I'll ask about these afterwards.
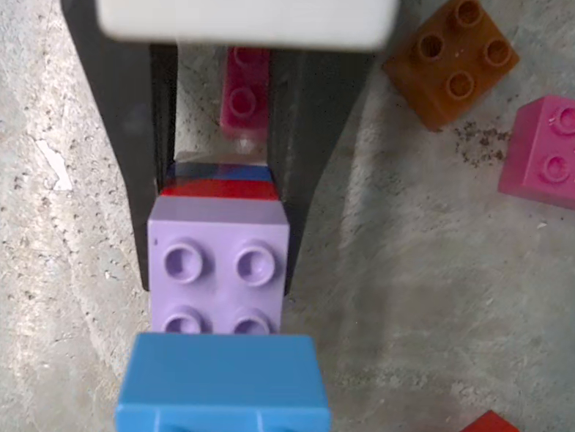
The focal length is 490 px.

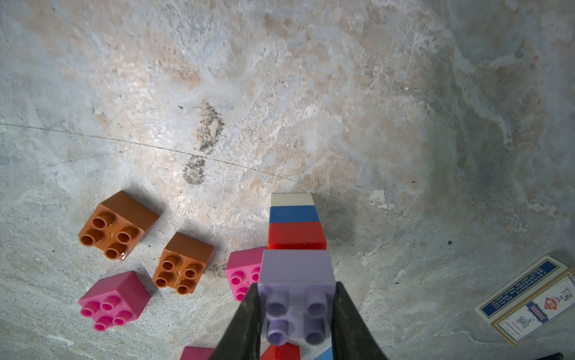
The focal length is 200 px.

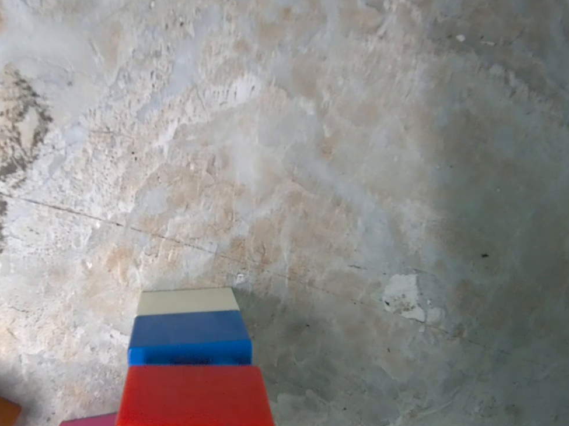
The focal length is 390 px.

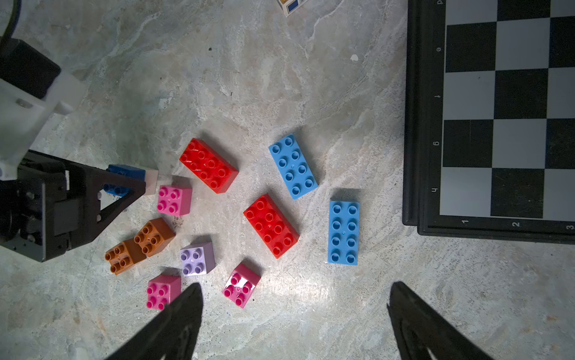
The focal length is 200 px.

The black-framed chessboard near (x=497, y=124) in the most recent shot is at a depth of 17.3cm.
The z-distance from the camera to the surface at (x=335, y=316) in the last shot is 23.7cm.
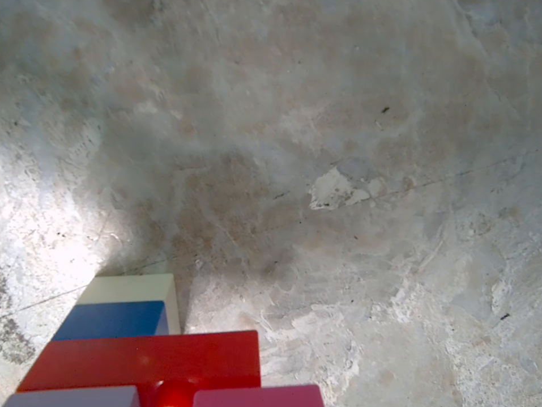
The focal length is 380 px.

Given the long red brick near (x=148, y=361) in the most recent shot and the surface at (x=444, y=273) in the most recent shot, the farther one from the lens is the surface at (x=444, y=273) in the most recent shot.
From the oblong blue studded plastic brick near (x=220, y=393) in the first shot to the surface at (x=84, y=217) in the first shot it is 14.5cm.
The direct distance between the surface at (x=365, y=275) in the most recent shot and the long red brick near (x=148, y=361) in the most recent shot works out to 9.1cm.
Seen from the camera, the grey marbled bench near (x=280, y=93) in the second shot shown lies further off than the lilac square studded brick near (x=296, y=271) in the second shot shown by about 4.7cm.
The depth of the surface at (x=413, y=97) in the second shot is 14.0cm.
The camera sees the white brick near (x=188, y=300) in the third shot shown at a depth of 12.0cm.
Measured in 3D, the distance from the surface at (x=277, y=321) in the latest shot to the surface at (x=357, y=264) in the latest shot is 4.0cm.
